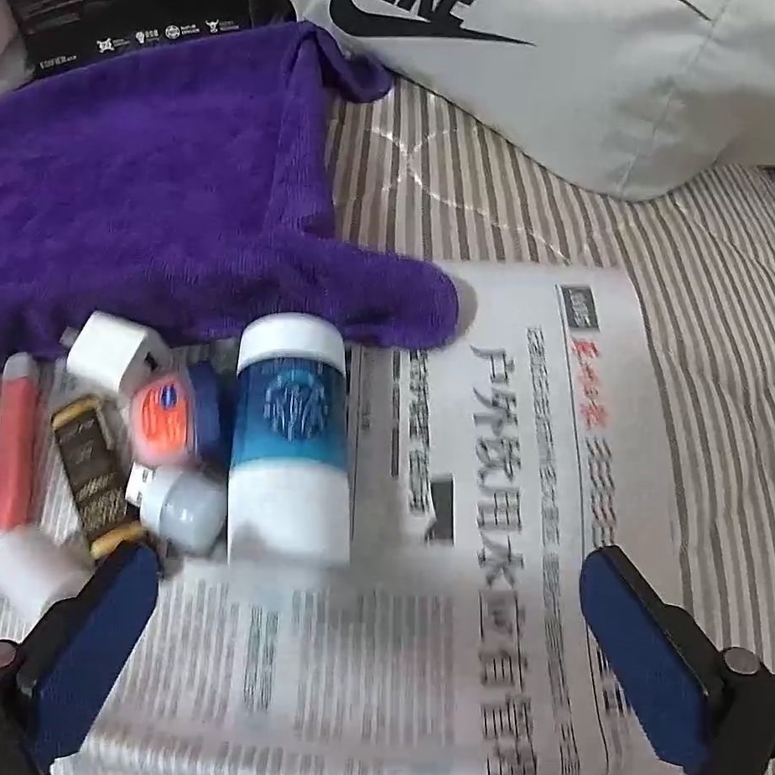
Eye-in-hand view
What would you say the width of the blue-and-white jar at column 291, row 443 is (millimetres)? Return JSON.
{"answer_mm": 35}

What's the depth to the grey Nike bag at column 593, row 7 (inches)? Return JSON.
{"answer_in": 6.0}

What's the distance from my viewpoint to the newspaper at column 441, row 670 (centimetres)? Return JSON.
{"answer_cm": 14.2}

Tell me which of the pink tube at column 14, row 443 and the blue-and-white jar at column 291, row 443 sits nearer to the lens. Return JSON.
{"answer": "blue-and-white jar"}

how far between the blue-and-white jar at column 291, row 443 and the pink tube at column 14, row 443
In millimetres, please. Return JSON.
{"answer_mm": 121}

